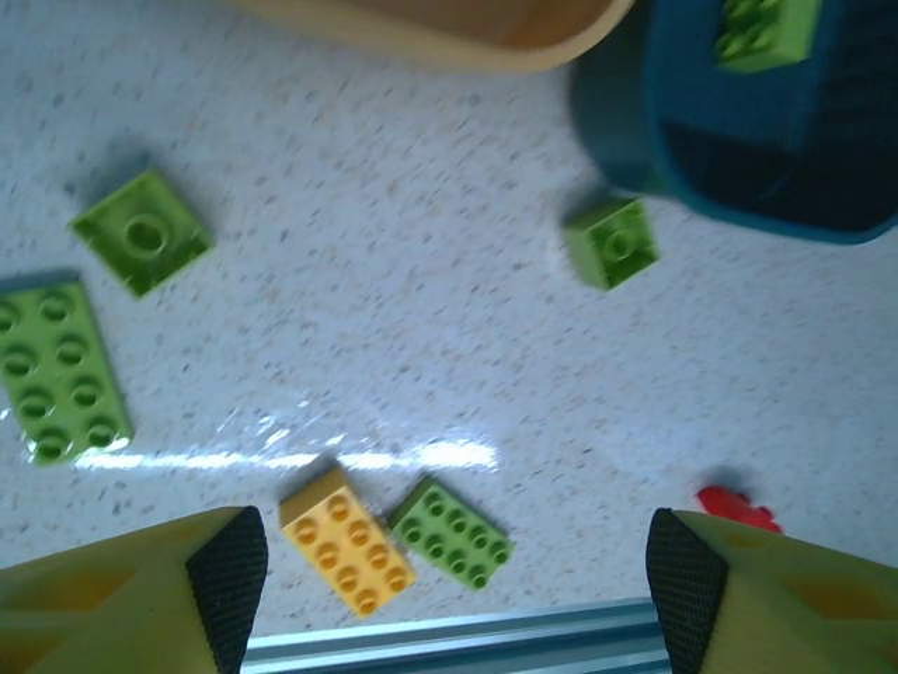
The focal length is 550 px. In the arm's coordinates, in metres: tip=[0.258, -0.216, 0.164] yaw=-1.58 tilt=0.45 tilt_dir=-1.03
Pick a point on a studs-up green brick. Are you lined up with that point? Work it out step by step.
Studs-up green brick: at (58, 372)
Where the gripper would land: (321, 337)
Error right in the picture ~ -0.094 m
Error up in the picture ~ -0.003 m
Picture right, in the arm's axes = (cos(yaw), sin(yaw)) = (cos(-1.58), sin(-1.58)) = (-0.009, -1.000)
Picture up, in the arm's axes = (-sin(yaw), cos(yaw)) = (1.000, -0.009)
Move = error right * picture right + error up * picture up = -0.094 * (-0.009, -1.000) + (-0.003) * (1.000, -0.009) = (-0.002, 0.094) m
Goal = tip + move = (0.258, -0.216) + (-0.002, 0.094) = (0.256, -0.122) m
Distance to move = sqrt((-0.002)**2 + 0.094**2) = 0.094 m
Lined up (within 0.02 m)? 0.094 >= 0.02, so no
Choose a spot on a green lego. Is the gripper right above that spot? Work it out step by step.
Green lego: at (431, 520)
Where the gripper would land: (321, 337)
Error right in the picture ~ 0.045 m
Error up in the picture ~ -0.092 m
Picture right, in the arm's axes = (cos(yaw), sin(yaw)) = (cos(-1.58), sin(-1.58)) = (-0.009, -1.000)
Picture up, in the arm's axes = (-sin(yaw), cos(yaw)) = (1.000, -0.009)
Move = error right * picture right + error up * picture up = 0.045 * (-0.009, -1.000) + (-0.092) * (1.000, -0.009) = (-0.092, -0.044) m
Goal = tip + move = (0.258, -0.216) + (-0.092, -0.044) = (0.166, -0.260) m
Distance to move = sqrt((-0.092)**2 + (-0.044)**2) = 0.102 m
Lined up (within 0.02 m)? 0.102 >= 0.02, so no
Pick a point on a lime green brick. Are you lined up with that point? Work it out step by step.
Lime green brick: at (612, 246)
Where the gripper would land: (321, 337)
Error right in the picture ~ 0.128 m
Error up in the picture ~ 0.036 m
Picture right, in the arm's axes = (cos(yaw), sin(yaw)) = (cos(-1.58), sin(-1.58)) = (-0.009, -1.000)
Picture up, in the arm's axes = (-sin(yaw), cos(yaw)) = (1.000, -0.009)
Move = error right * picture right + error up * picture up = 0.128 * (-0.009, -1.000) + 0.036 * (1.000, -0.009) = (0.035, -0.128) m
Goal = tip + move = (0.258, -0.216) + (0.035, -0.128) = (0.293, -0.344) m
Distance to move = sqrt(0.035**2 + (-0.128)**2) = 0.133 m
Lined up (within 0.02 m)? 0.133 >= 0.02, so no
